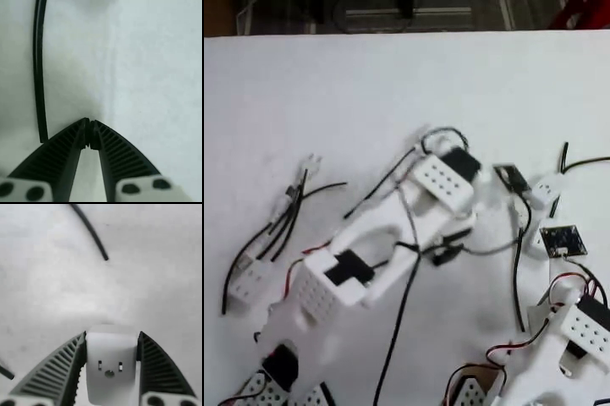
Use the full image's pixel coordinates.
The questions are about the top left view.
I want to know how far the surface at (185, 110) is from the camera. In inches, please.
5.0 in or so.
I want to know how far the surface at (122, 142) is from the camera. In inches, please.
4.0 in or so.
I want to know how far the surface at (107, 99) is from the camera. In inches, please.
4.7 in or so.
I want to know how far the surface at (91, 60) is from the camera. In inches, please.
4.3 in or so.
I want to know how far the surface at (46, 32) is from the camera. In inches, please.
4.0 in or so.
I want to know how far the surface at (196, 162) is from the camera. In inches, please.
5.6 in or so.
